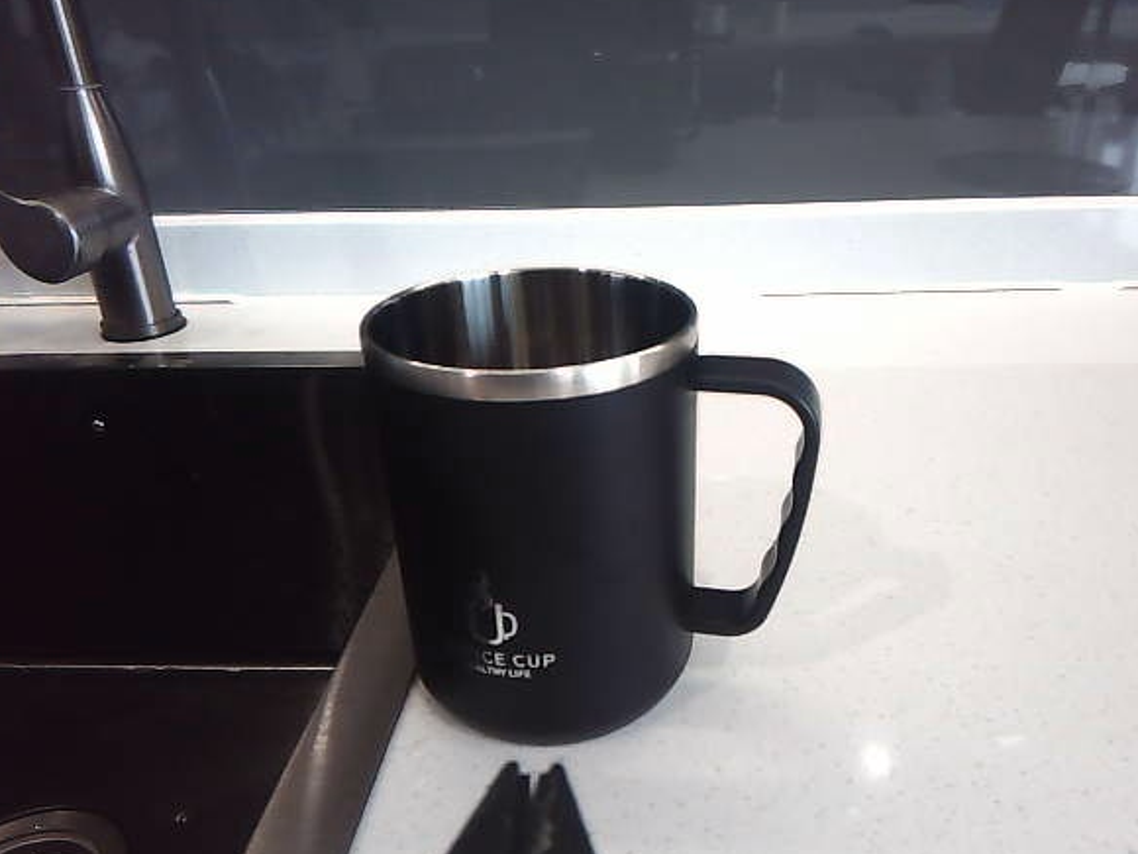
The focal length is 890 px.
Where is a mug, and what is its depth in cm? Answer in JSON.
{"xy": [544, 503], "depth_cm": 20.1}
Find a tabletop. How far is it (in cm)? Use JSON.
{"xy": [1003, 635], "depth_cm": 27.8}
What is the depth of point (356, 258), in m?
0.588
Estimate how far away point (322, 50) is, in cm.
55.3
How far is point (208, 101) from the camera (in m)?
0.566
